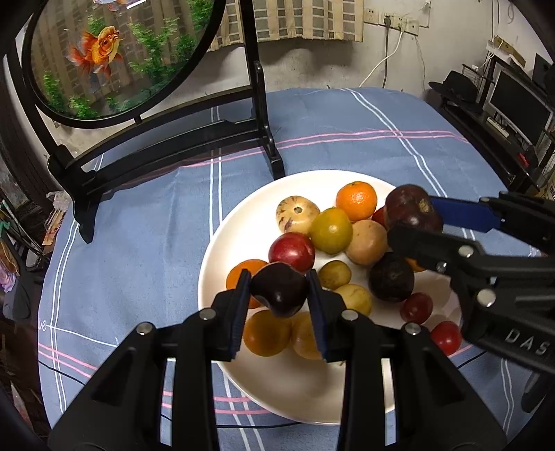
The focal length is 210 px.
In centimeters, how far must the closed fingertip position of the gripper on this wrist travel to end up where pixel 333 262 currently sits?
7.2

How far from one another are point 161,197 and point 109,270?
0.431 feet

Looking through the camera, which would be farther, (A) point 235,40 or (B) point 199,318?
(A) point 235,40

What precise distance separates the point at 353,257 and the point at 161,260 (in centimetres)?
20.9

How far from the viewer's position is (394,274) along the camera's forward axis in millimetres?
167

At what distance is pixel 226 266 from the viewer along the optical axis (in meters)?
0.194

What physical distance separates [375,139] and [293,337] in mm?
302

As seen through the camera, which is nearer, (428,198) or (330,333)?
(330,333)

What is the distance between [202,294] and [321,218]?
4.79 inches

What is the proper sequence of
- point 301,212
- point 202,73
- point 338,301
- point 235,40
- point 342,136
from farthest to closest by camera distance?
point 202,73
point 235,40
point 342,136
point 301,212
point 338,301

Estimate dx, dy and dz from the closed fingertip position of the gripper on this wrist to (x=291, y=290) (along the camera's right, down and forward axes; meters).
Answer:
(0.008, 0.001, -0.027)

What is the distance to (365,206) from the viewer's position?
0.199 m

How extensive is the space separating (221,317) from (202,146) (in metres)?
0.273

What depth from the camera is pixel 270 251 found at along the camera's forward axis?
185 millimetres

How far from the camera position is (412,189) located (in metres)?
0.109

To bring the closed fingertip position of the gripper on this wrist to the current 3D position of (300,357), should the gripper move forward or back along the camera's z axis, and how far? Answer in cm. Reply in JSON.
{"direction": "forward", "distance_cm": 2.4}

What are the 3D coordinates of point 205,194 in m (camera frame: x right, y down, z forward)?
(-0.098, -0.034, 0.278)

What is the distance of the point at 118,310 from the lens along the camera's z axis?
0.184 metres

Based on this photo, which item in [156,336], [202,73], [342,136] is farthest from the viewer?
[202,73]

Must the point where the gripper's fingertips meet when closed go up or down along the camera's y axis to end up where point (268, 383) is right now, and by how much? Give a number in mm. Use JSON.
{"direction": "down", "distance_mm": 97}

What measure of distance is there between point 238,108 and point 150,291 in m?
0.378

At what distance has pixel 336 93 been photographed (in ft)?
1.291

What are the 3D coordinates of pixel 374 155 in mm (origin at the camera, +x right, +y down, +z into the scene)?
(142, -95, 281)

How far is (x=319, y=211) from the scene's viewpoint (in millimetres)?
213

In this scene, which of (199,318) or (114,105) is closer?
(199,318)

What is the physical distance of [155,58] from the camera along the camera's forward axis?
0.167 m

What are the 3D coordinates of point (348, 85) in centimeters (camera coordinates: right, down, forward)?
(34.1, -64.4, 83.7)
